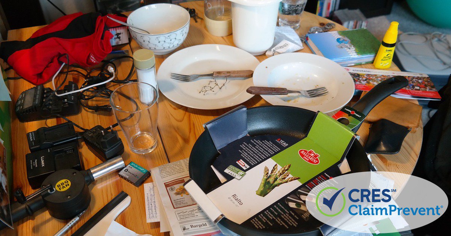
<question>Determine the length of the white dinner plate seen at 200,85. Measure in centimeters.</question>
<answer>Roughly 23.5 cm.</answer>
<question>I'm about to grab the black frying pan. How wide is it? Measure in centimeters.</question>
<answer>Roughly 26.7 cm.</answer>
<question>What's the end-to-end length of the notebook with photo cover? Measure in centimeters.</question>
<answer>Roughly 18.9 cm.</answer>
